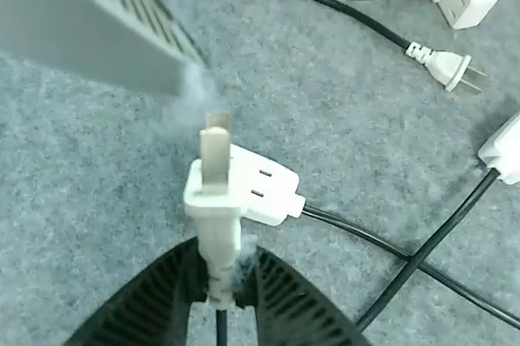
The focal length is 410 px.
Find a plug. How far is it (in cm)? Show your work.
Pixel: (451, 68)
Edge pixels: (440, 83), (448, 52)
Size in pixels = sqrt((448 - 440)^2 + (83 - 52)^2) = 32 px
True size: about 2.0 cm
Distance = focal length * true size / size in pixels = 410 * 2.0 / 32 = 25.6 cm
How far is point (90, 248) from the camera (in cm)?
20.2
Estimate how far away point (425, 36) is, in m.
0.28
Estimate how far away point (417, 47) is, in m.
0.27
